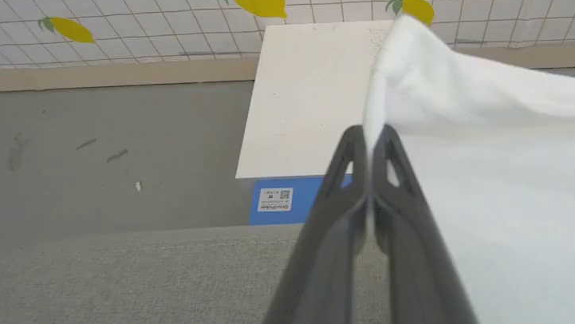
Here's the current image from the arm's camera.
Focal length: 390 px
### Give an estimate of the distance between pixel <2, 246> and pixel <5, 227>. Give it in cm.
Approximately 3.8 centimeters.

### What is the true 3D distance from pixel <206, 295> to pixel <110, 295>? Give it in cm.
I get 5.9 centimeters.

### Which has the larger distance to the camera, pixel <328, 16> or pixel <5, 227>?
Pixel <5, 227> is farther.

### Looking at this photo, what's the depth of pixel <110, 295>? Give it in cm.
Its depth is about 25.6 centimeters.

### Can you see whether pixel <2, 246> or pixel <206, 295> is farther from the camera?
It would be pixel <2, 246>.

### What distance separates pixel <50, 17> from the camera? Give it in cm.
Looks like 71.4 centimeters.

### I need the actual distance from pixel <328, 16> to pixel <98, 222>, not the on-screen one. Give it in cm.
Best guess: 51.4 centimeters.

